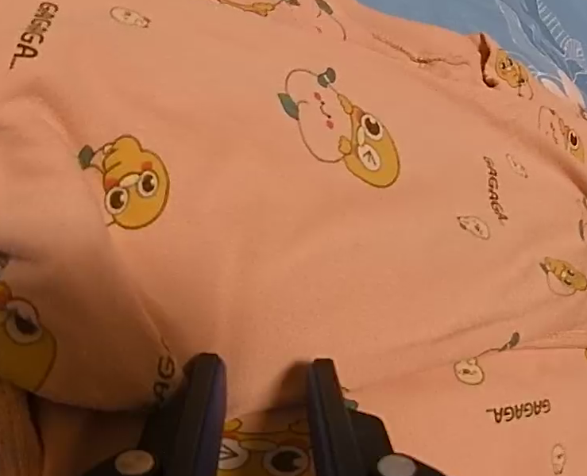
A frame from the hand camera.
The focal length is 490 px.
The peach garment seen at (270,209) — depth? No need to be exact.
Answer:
130 mm
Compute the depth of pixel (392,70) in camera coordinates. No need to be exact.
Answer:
191 mm
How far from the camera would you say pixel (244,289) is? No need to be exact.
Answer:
119 mm
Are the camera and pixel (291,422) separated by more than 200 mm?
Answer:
no
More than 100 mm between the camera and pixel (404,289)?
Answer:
yes
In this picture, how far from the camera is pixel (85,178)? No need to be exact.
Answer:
97 mm
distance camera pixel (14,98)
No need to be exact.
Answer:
95 mm
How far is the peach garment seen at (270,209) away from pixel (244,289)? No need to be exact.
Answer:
24 mm
